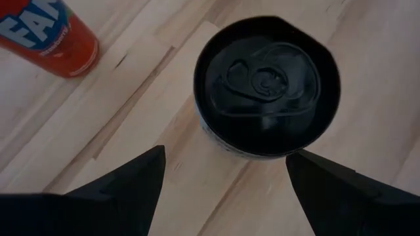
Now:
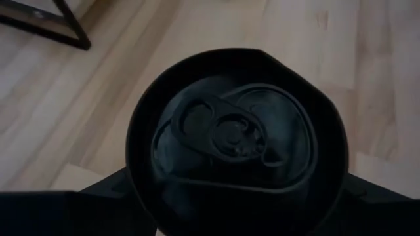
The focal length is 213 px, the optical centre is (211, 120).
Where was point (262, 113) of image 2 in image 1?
moved
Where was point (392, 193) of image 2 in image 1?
on the gripper
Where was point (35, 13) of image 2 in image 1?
out of view
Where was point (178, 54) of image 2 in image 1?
out of view
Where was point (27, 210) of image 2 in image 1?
on the gripper
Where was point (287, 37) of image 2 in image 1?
out of view
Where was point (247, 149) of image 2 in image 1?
moved
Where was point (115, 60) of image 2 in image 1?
out of view
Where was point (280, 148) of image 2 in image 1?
on the gripper
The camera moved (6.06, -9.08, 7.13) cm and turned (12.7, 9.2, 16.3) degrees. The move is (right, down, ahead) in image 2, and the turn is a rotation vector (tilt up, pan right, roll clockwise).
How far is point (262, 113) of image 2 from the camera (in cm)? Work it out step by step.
In image 1: it moved, so can't triangulate
Estimated depth ≈ 7.6 cm
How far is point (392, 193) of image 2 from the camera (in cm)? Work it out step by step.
In image 1: it moves with the camera, so can't triangulate
Estimated depth ≈ 6.3 cm
